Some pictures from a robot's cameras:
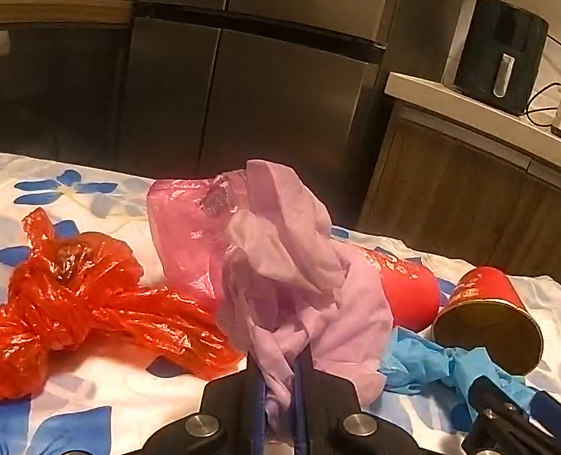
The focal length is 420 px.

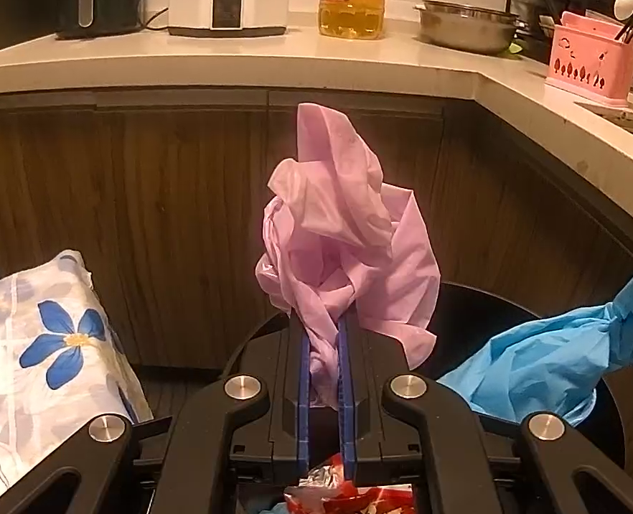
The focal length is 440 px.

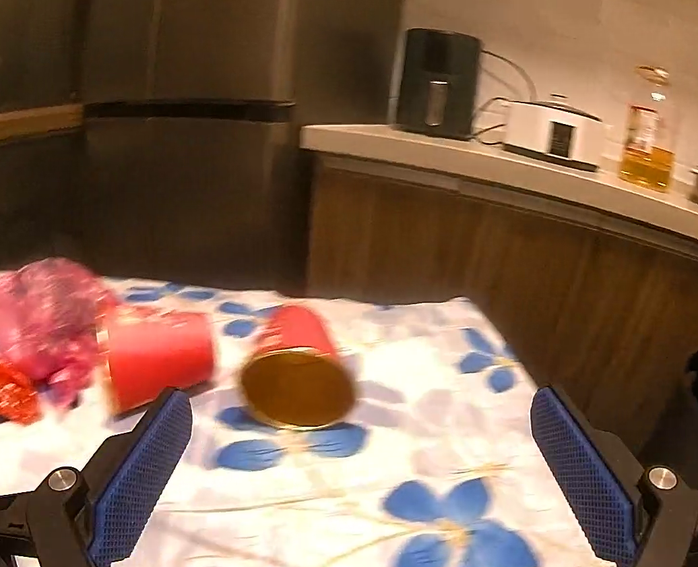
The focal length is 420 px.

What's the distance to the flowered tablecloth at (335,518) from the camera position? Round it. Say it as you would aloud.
twenty centimetres
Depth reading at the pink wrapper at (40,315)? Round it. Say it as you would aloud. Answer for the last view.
twenty-five centimetres
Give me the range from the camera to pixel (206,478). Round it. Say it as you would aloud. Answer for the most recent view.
twenty-two centimetres
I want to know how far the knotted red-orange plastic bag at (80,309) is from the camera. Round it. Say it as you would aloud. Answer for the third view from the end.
eighteen centimetres
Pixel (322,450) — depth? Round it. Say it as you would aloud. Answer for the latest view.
twenty-five centimetres
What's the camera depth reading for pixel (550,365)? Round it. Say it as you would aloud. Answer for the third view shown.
eighty-two centimetres
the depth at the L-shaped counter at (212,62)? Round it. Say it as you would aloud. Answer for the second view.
sixty-one centimetres
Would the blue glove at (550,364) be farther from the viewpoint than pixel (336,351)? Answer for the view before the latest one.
yes
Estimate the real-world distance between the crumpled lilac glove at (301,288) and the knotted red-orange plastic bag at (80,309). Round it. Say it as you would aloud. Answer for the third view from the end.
thirteen centimetres
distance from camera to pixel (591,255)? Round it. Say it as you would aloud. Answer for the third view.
seventy-one centimetres
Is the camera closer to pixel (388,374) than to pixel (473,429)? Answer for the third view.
no
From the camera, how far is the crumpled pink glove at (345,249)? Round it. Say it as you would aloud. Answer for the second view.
eleven centimetres
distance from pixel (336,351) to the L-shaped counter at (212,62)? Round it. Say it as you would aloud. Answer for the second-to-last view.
sixty-one centimetres
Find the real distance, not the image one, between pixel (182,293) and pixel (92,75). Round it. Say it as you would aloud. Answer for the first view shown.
one hundred fourteen centimetres
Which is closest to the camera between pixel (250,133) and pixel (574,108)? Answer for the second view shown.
pixel (574,108)
